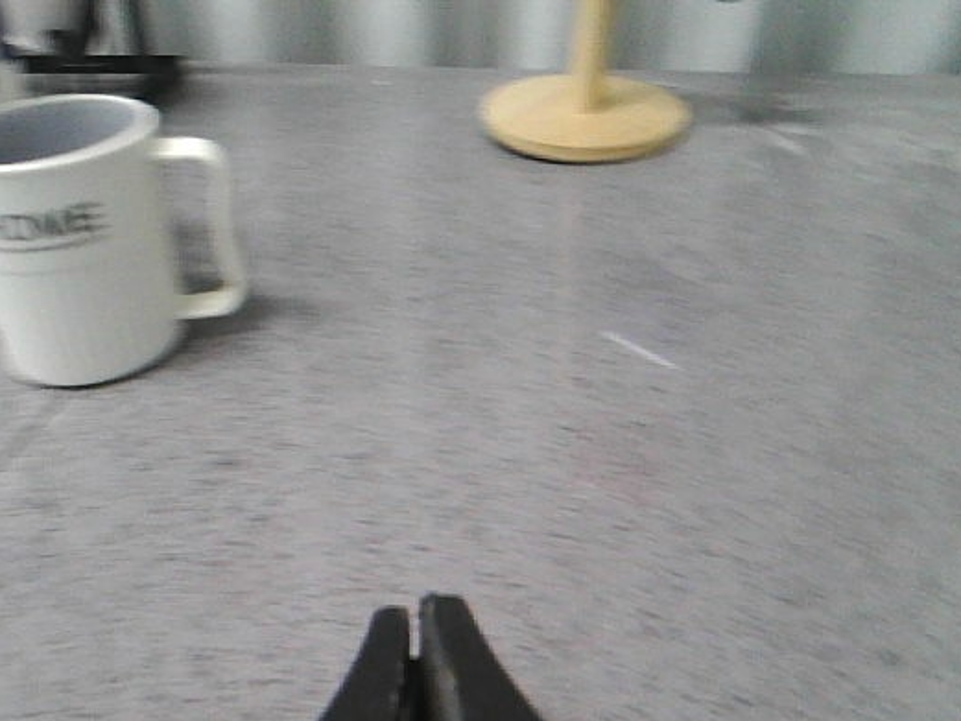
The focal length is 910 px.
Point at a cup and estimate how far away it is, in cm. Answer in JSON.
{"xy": [50, 183], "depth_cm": 32.0}
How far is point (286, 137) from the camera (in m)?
0.60
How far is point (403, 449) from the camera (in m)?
0.34
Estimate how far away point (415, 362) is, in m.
0.38
